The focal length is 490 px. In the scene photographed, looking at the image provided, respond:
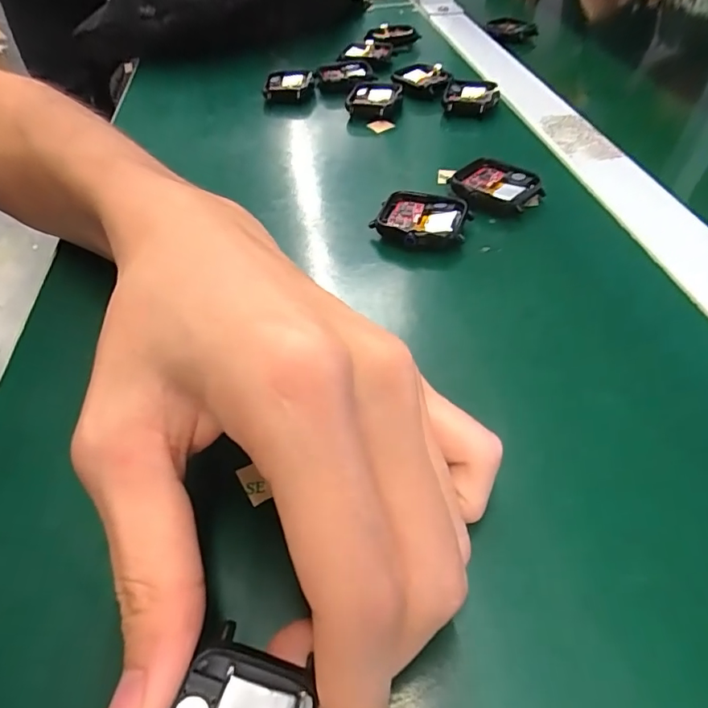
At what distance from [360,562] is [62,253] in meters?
0.236

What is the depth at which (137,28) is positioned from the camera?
44.3 cm

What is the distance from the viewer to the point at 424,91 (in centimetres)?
36.8

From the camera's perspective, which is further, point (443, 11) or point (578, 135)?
point (443, 11)

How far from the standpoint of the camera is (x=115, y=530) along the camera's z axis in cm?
11.1

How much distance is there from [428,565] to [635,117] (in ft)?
5.738

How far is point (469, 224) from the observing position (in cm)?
25.8

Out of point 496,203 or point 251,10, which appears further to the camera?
point 251,10

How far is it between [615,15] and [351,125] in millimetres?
1191

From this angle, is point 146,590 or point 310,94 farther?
point 310,94

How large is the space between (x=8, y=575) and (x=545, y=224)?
278 mm

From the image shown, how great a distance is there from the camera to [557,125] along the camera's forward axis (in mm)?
337

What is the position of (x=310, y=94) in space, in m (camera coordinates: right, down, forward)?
(-0.035, -0.206, 0.390)

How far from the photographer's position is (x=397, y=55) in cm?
43.7

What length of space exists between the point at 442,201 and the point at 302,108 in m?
0.179

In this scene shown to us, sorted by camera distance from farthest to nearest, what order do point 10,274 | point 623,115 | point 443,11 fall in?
point 10,274 > point 623,115 > point 443,11

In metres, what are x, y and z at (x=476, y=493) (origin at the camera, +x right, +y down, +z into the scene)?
(0.036, 0.041, 0.143)

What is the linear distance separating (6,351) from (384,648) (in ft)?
4.890

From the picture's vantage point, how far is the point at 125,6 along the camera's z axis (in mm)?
457

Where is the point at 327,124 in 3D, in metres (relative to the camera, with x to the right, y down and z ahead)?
(-0.019, -0.169, 0.362)

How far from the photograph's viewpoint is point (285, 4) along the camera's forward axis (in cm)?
41.4

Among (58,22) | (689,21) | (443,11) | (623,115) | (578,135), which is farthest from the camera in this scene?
(623,115)

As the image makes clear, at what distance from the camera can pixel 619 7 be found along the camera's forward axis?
1.131 metres
